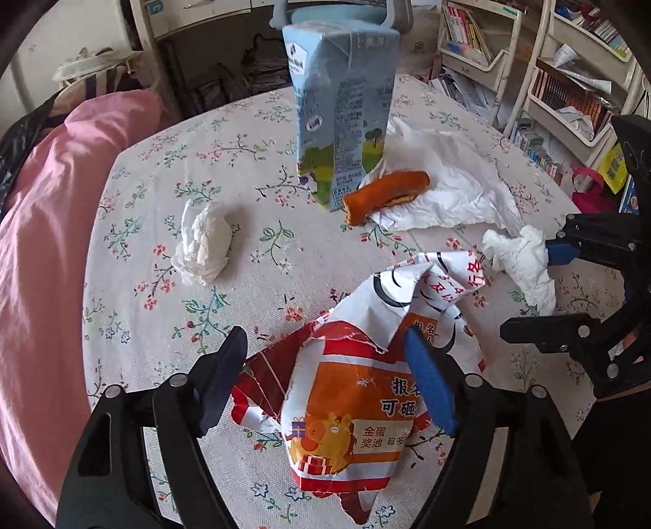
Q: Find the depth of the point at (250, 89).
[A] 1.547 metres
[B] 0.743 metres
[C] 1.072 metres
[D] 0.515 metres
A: [C]
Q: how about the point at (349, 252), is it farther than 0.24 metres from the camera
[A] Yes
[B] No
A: [B]
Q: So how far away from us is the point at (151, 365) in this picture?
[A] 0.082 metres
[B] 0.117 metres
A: [B]
